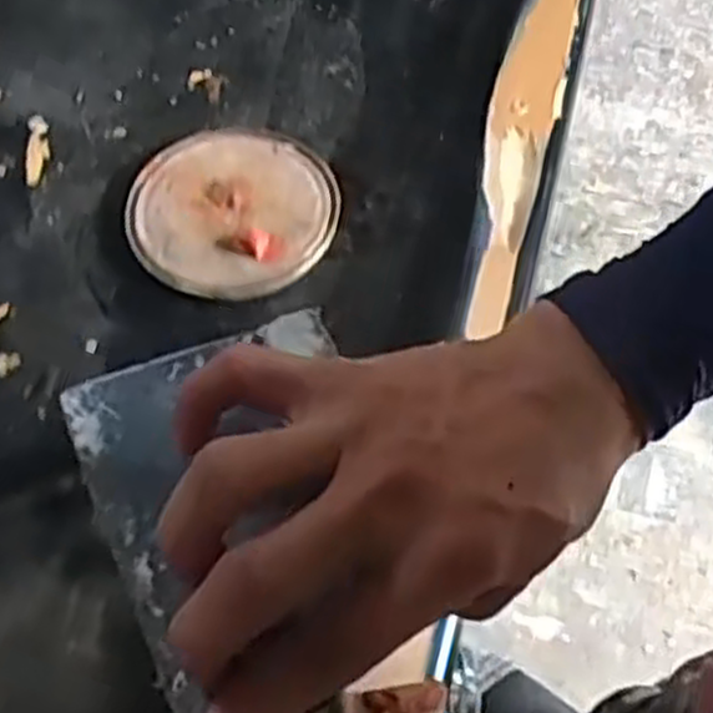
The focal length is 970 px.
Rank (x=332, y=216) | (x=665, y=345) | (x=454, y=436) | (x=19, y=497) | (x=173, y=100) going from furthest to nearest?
(x=173, y=100)
(x=332, y=216)
(x=19, y=497)
(x=665, y=345)
(x=454, y=436)

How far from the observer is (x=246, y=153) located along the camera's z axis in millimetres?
746

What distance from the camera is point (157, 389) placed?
0.35 m

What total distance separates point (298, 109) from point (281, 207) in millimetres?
105

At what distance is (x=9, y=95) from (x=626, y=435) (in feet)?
2.09

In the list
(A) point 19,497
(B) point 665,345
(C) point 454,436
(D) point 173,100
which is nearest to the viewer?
(C) point 454,436

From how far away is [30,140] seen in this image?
76.2 centimetres

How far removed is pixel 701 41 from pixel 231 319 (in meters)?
1.46

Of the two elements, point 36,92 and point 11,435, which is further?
point 36,92

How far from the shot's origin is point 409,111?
778 mm

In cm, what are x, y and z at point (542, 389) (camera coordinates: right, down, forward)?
(6.0, 1.0, 31.1)

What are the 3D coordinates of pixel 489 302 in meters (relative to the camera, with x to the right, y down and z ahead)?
(0.095, -0.039, 0.688)

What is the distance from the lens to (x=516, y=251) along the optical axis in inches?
27.87

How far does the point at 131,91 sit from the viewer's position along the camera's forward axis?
2.595ft

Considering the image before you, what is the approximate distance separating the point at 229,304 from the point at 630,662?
2.736 ft

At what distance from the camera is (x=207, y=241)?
70.3 centimetres

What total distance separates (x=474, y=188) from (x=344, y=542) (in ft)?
1.67

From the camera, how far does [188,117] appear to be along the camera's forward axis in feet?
2.57

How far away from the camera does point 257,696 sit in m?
0.29

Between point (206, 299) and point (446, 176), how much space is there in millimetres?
211

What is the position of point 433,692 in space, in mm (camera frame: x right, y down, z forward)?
(28, 119, 356)

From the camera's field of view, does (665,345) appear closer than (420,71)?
Yes

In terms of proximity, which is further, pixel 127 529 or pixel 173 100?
pixel 173 100
